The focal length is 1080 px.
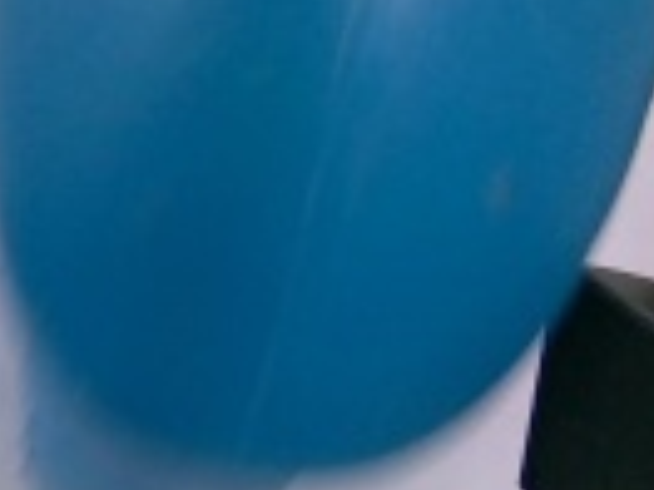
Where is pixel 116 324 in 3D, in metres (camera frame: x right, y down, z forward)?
(-0.023, 0.009, 0.116)

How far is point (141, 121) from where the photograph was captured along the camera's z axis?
0.11 meters

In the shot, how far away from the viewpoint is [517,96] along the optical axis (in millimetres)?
115

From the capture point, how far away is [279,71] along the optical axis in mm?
108

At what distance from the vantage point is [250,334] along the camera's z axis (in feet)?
0.38

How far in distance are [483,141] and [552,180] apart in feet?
0.03

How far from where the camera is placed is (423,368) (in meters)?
0.12

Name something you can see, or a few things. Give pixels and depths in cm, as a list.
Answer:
- blue bottle (329,86): 10.9 cm

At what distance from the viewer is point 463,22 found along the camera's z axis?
111 mm

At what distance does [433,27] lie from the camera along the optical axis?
0.361 ft

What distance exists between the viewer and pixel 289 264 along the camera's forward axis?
0.11 meters

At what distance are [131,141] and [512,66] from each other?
1.50 inches

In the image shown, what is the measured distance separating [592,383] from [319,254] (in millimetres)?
28

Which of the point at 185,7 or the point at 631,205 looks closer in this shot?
the point at 185,7

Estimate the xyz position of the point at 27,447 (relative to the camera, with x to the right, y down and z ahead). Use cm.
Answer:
(-6.1, 4.2, 21.2)
